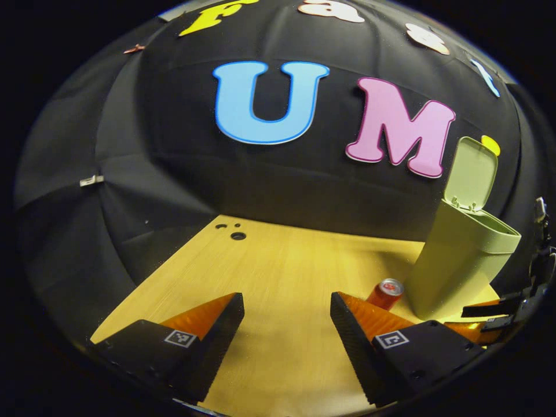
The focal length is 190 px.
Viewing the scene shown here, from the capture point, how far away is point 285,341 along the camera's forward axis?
0.881ft

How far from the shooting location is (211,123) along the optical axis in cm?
51.2

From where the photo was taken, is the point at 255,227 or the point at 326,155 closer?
the point at 326,155

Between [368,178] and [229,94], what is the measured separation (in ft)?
1.726

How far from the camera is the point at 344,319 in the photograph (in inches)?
4.09

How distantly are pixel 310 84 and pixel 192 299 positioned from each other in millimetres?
702

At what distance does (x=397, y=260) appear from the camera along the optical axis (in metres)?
0.535

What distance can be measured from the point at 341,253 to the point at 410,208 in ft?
1.043

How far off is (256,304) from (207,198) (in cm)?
48.0

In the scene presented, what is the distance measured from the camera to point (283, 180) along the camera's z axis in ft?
1.928

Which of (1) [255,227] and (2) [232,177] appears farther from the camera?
(1) [255,227]

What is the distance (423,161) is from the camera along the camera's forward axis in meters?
0.437

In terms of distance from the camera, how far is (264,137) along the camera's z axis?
514 millimetres

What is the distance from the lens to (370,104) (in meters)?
0.400

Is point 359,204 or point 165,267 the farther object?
point 359,204

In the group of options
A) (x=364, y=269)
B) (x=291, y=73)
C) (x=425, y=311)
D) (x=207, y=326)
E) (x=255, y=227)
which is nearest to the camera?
(x=207, y=326)

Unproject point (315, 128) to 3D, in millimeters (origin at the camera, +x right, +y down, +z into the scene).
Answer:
(105, -263, 481)

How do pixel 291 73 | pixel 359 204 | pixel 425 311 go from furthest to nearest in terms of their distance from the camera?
pixel 359 204
pixel 291 73
pixel 425 311

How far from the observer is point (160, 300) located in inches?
12.63

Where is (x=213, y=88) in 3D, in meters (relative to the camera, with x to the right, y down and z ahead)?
(-0.210, -0.436, 0.448)

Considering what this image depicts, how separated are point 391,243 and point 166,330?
79.3 cm

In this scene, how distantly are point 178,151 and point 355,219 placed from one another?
700 millimetres

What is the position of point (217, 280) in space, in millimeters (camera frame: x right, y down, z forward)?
(-158, 208, 429)
